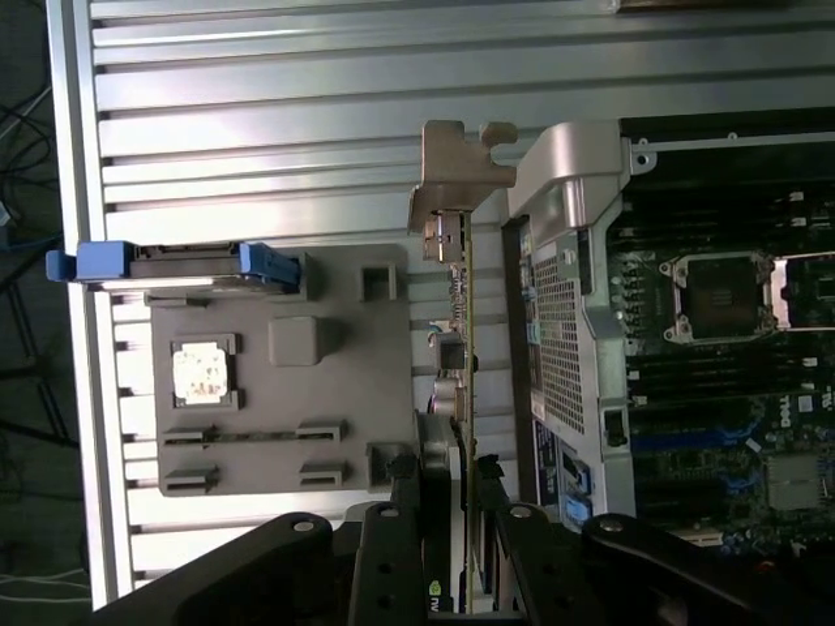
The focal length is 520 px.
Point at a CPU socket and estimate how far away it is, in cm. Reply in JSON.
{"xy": [720, 290], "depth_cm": 42.5}
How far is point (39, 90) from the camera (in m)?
1.27
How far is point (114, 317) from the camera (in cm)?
44.1
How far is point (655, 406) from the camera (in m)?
0.42
